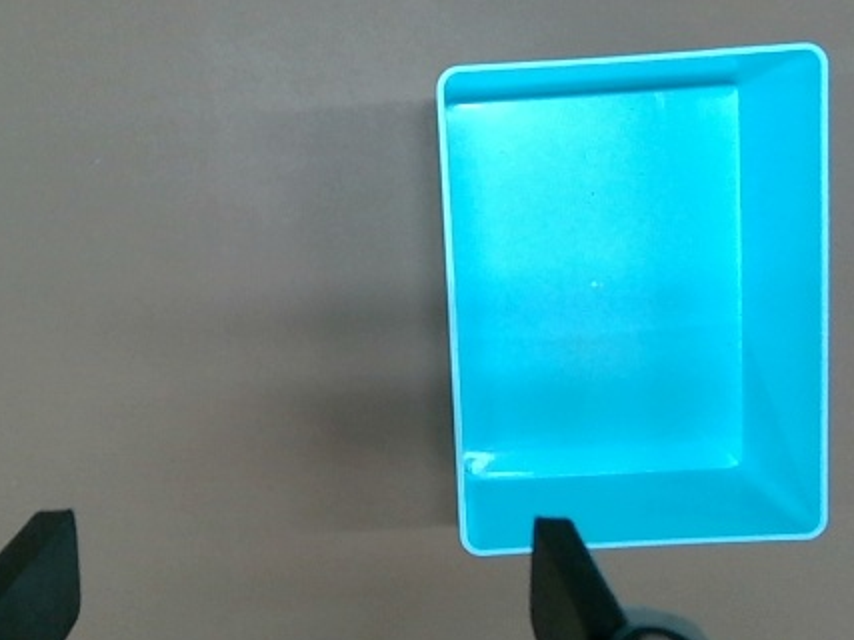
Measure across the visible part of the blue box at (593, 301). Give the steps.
True size ≈ 25.5 cm
Edges: (448, 308), (827, 290)
Size in the image = √((827 − 448)² + (308 − 290)²) = 379 px
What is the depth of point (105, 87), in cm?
59.1
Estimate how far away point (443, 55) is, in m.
0.579
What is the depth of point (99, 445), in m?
0.621
